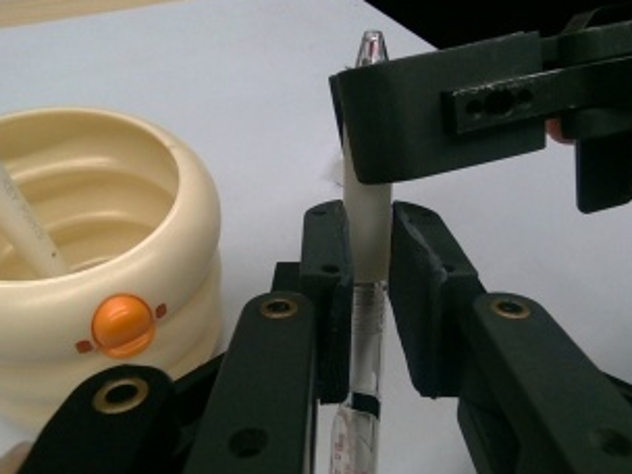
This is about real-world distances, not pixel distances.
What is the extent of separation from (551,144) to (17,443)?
423 millimetres

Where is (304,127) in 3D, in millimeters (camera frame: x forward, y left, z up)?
(349, 8, 85)

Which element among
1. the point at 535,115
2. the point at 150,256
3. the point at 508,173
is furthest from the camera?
the point at 508,173

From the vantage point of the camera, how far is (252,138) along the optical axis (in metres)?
0.331

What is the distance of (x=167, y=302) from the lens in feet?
0.456

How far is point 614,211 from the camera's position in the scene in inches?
13.58

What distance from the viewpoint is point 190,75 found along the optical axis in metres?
0.370

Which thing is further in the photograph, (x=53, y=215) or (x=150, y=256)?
(x=53, y=215)

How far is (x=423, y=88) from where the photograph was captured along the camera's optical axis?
0.083 meters

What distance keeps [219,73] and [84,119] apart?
226 millimetres

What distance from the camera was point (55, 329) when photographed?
0.122 m

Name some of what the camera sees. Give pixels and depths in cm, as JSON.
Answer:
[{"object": "upright pen", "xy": [366, 211], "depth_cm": 9.1}]

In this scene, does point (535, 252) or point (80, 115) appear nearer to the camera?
point (80, 115)

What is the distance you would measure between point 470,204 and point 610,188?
0.185 metres

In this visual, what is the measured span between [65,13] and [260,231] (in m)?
0.335

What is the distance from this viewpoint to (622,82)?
0.078 metres

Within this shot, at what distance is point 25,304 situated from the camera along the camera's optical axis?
12.0cm

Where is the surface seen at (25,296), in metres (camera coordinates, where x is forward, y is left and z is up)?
(0.121, 0.076, -0.016)
